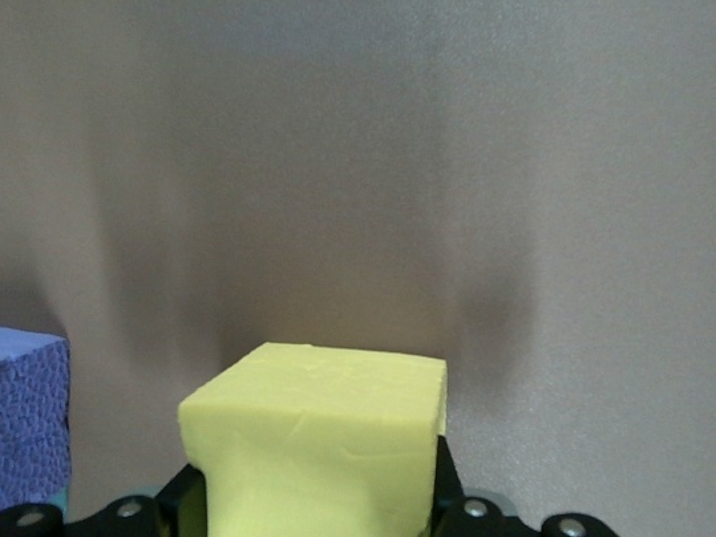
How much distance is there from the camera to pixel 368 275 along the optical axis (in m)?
0.169

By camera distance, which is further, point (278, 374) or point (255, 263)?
point (255, 263)

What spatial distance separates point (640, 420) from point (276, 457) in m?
0.119

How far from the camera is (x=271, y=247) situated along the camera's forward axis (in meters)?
0.173

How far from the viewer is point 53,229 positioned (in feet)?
0.599

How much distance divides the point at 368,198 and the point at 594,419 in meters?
0.102

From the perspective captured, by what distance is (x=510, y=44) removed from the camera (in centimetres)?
15.6

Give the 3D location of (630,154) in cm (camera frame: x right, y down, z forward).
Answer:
(8.2, -3.4, 15.5)

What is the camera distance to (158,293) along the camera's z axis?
0.590ft

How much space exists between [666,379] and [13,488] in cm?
21.3

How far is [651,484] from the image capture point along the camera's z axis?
16.5 cm

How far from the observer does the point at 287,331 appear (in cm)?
17.5

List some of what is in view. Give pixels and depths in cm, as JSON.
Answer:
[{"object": "block", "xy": [323, 476], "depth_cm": 11.5}]

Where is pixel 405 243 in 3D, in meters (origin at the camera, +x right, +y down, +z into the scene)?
(0.015, -0.008, 0.167)

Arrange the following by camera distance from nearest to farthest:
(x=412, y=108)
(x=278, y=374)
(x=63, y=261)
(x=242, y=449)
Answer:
(x=242, y=449)
(x=278, y=374)
(x=412, y=108)
(x=63, y=261)

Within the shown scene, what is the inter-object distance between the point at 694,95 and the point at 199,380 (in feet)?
0.598

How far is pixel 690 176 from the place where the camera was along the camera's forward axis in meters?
0.153

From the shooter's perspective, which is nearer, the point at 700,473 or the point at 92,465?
the point at 700,473
